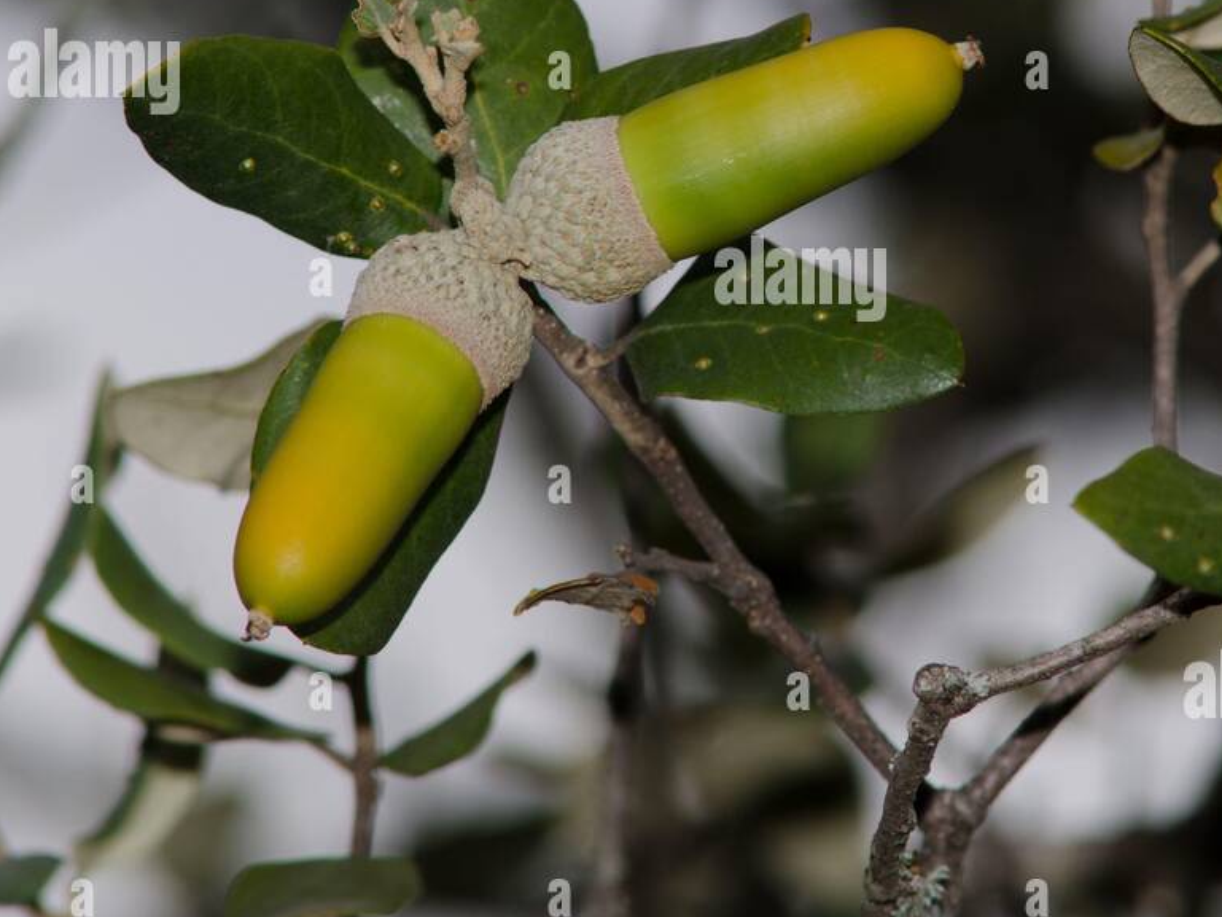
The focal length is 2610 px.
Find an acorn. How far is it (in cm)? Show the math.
Location: (724, 156)
Edges: (522, 242), (977, 53)
Size in pixels = sqrt((977 - 522)^2 + (242 - 53)^2) = 493 px
Physical size: about 3.4 cm
Distance from the camera = focal length * physical size / size in pixels = 2610 * 3.4 / 493 = 18.0 cm
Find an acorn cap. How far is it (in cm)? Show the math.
Location: (584, 214)
Edges: (552, 129), (613, 300)
Size in pixels = sqrt((613 - 552)^2 + (300 - 129)^2) = 182 px
Physical size: about 1.3 cm
Distance from the camera = focal length * physical size / size in pixels = 2610 * 1.3 / 182 = 18.6 cm
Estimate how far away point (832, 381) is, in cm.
19.1
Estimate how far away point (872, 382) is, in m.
0.190
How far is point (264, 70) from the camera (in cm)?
18.9
